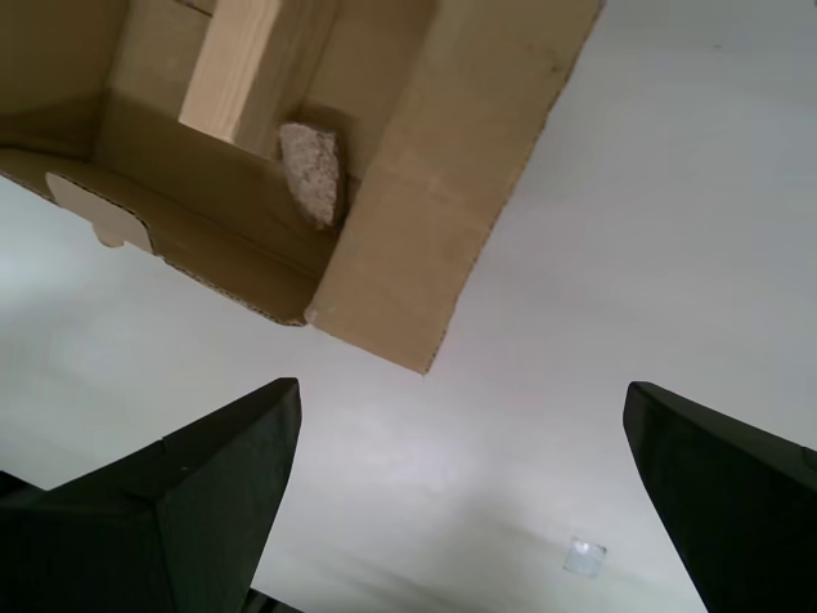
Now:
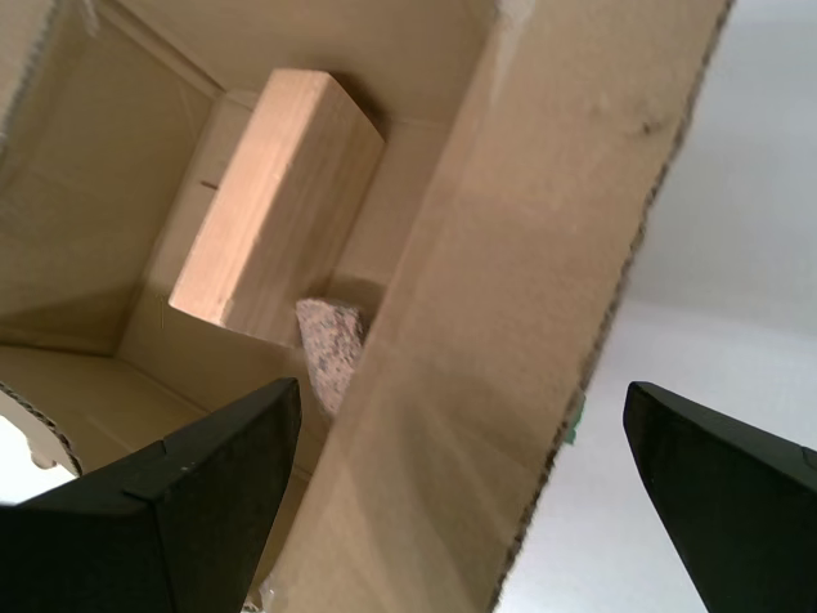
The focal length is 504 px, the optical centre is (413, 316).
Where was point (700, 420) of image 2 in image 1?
on the gripper
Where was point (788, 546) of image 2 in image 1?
on the gripper
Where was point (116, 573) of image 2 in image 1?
on the gripper
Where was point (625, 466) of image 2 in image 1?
[511, 253]
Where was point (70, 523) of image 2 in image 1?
on the gripper
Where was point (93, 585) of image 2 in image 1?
on the gripper
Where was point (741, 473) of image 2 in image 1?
on the gripper
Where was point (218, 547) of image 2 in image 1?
on the gripper
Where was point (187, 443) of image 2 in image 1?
on the gripper
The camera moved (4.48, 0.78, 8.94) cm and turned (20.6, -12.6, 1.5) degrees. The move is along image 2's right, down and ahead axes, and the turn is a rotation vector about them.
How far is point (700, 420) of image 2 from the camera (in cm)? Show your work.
In image 1: it moves with the camera, so can't triangulate
Depth ~ 8.3 cm
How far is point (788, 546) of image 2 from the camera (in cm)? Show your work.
In image 1: it moves with the camera, so can't triangulate
Depth ~ 6.5 cm
